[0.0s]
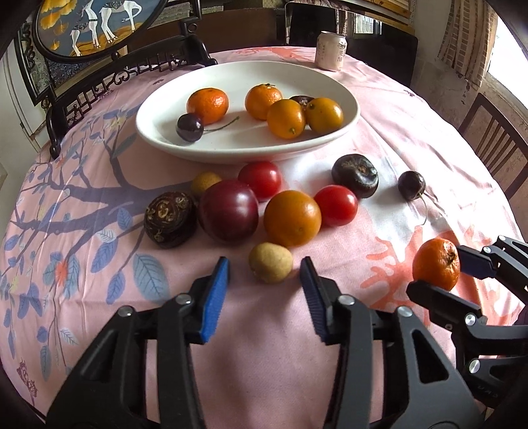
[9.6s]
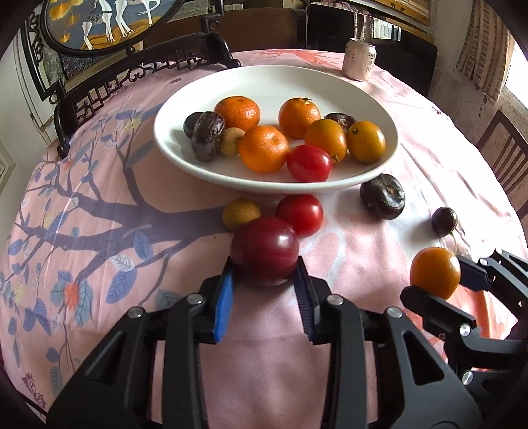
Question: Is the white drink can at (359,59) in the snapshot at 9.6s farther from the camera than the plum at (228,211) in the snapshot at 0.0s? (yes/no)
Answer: Yes

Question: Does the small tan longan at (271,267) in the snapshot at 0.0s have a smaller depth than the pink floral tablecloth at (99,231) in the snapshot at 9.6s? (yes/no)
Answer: Yes

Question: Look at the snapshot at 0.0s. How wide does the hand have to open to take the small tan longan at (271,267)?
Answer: 0.026 m

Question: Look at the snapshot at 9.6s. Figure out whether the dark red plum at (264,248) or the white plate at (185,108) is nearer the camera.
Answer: The dark red plum

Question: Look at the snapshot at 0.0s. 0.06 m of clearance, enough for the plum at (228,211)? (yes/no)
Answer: Yes

